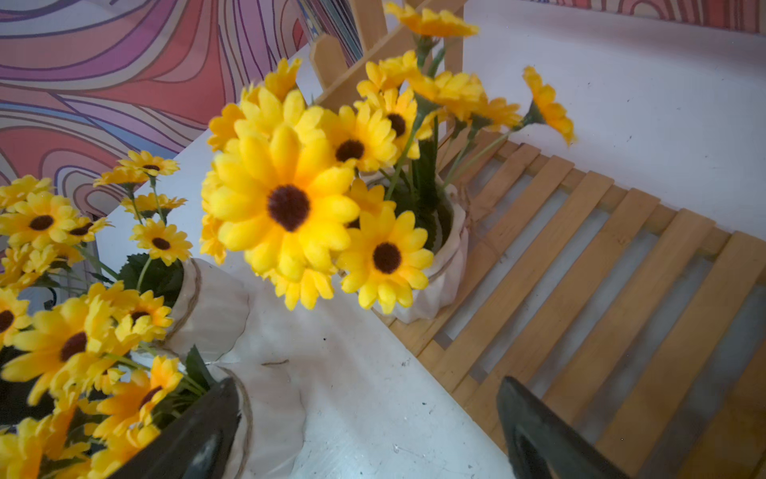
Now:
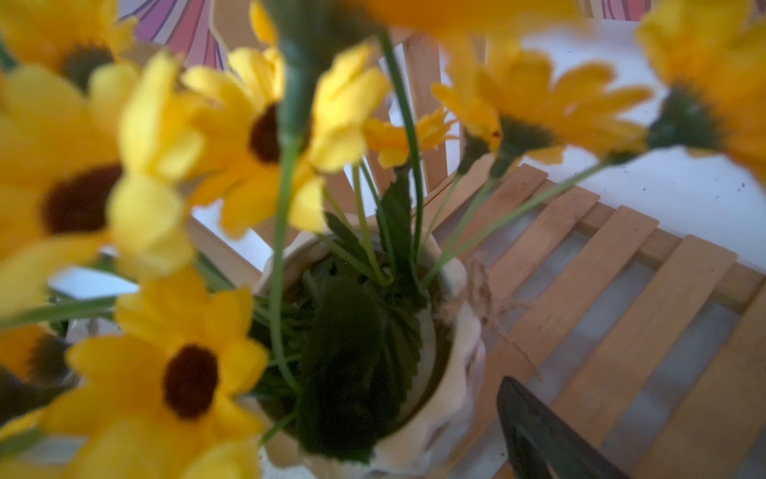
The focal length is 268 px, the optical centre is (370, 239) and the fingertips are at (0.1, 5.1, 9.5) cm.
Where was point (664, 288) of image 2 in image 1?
[572, 204]
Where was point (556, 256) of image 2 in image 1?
[511, 191]
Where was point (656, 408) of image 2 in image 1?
[561, 269]
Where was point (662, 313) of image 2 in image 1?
[569, 218]
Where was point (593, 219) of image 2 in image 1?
[536, 165]
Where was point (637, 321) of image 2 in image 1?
[555, 224]
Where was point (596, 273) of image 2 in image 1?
[536, 198]
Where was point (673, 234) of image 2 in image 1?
[581, 171]
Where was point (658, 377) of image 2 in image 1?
[563, 253]
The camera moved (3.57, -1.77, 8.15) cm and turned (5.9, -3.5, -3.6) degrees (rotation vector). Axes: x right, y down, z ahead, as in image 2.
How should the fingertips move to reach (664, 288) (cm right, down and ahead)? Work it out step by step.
Match in image 1: (572, 204)
Lens distortion: small
With the camera's turn undone = (572, 204) rotated by (-5.9, 3.5, 3.6) degrees = (599, 245)
Shift in x = 599 − 664 = -65 px
Pixels from centre = 599 − 370 = 229 px
Depth = (focal length × move right − pixels from centre × move ahead) ÷ shift = (268 × 3.57 − 229 × 8.15) ÷ (-65) = (956.76 − 1866.35) ÷ (-65) = -909.59 ÷ (-65) = 14.0 cm
Right of the camera ≈ 15.5 cm
Down from the camera ≈ 2.4 cm
Offset = (right, down, depth) − fingertips = (15.5, 2.4, 14.0) − (0.1, 5.1, 9.5) = (15.4, -2.7, 4.5) cm
Between the fingers? no
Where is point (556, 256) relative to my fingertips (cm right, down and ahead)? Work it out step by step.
Match in image 1: (511, 191)
Lens distortion: small, but non-square pixels can throw off triangulation
Depth ≈ 16.8 cm
Right of the camera = (x − centre x) × depth ÷ focal length = (556 − 370) × 16.8 ÷ 268 = 11.7 cm
Down from the camera = (y − centre y) × depth ÷ focal length = (256 − 239) × 16.8 ÷ 268 = 1.1 cm
Offset = (right, down, depth) − fingertips = (11.7, 1.1, 16.8) − (0.1, 5.1, 9.5) = (11.6, -4.0, 7.3) cm
Between the fingers? no
